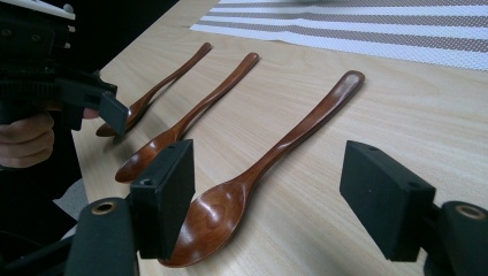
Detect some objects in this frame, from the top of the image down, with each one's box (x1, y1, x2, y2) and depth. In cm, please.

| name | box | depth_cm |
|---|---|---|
| striped placemat | [191, 0, 488, 70] | 17.1 |
| brown wooden spoon | [115, 53, 259, 183] | 23.1 |
| brown wooden spoon | [159, 71, 365, 267] | 16.0 |

